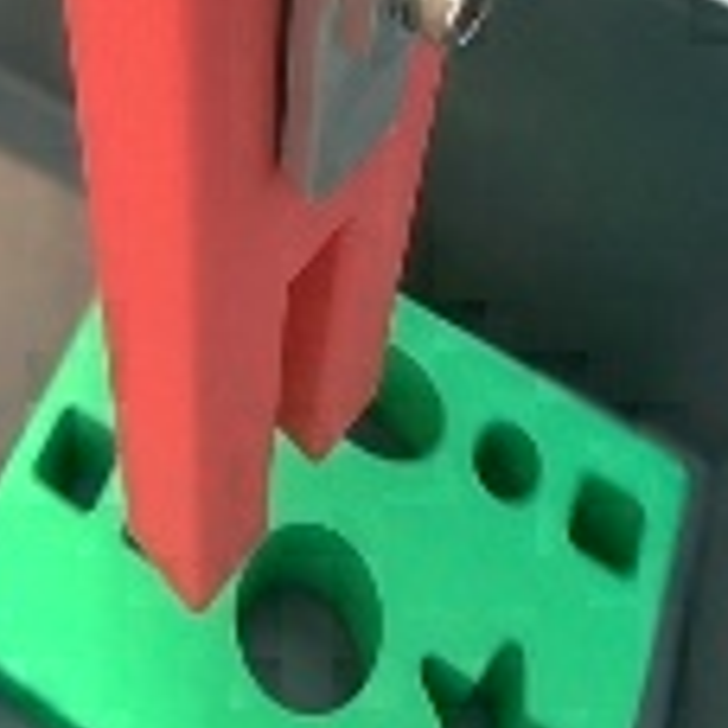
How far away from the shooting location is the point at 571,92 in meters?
0.398

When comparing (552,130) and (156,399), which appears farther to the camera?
(552,130)

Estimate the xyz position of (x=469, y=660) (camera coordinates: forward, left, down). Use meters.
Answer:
(0.366, -0.035, 0.077)

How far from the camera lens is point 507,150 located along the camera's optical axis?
421 millimetres

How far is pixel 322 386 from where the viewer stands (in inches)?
8.97

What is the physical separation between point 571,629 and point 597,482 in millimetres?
49

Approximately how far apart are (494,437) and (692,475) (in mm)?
108

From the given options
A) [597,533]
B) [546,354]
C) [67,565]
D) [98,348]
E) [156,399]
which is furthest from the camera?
[546,354]

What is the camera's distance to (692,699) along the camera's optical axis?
419mm

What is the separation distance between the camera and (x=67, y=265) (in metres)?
0.453

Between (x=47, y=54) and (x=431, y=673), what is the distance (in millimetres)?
285

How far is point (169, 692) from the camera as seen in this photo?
1.126ft

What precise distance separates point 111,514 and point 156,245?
0.744 ft

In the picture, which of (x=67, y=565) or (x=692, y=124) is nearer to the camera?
(x=67, y=565)

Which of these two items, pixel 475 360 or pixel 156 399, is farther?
pixel 475 360

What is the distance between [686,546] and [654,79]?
155 mm

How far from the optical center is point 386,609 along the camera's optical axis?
367mm

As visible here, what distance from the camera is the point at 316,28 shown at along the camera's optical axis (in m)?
0.124

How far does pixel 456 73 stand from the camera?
0.411 meters

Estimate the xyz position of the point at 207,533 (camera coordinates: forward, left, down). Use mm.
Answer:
(212, 33, 27)

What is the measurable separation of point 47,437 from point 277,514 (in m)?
0.090

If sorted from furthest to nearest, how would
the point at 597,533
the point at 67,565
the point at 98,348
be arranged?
the point at 597,533 → the point at 98,348 → the point at 67,565

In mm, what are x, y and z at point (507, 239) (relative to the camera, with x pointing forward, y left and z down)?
(443, -61, -41)
